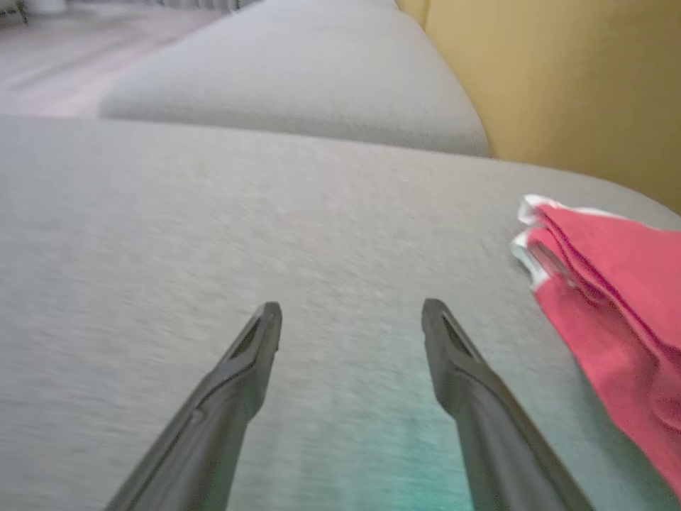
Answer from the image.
> What is the distance between the camera and point (125, 196)? Reply in plain English.
The range from the camera to point (125, 196) is 19.8 cm.
> Work out how far point (84, 463) is from the camera's viewpoint. Reply in plain English.
Point (84, 463) appears at a camera distance of 9.8 cm.
> How much more distant from the viewpoint is point (547, 143) than point (18, 350)? Reply in plain English.
Relative to the camera, point (547, 143) is deeper than point (18, 350) by 32.2 cm.
> Estimate the camera's range to point (247, 475). Reply in plain English.
Seen from the camera, point (247, 475) lies at a depth of 10.1 cm.
> Give me the range from the camera to point (503, 97). Reply in plain English.
By my estimate, point (503, 97) is 52.6 cm from the camera.
